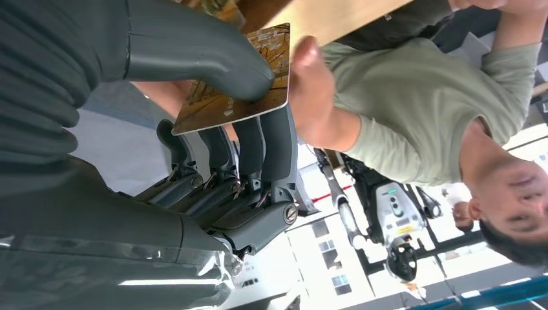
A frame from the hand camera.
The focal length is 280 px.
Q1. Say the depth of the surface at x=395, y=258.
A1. Looking through the camera, the surface at x=395, y=258 is about 180.8 cm away.

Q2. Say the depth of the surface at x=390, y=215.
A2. Looking through the camera, the surface at x=390, y=215 is about 174.3 cm away.

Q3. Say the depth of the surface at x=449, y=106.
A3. Looking through the camera, the surface at x=449, y=106 is about 65.5 cm away.

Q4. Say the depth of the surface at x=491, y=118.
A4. Looking through the camera, the surface at x=491, y=118 is about 64.9 cm away.

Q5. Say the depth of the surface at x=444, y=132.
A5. Looking through the camera, the surface at x=444, y=132 is about 65.0 cm away.

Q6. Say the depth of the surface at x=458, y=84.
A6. Looking through the camera, the surface at x=458, y=84 is about 66.0 cm away.

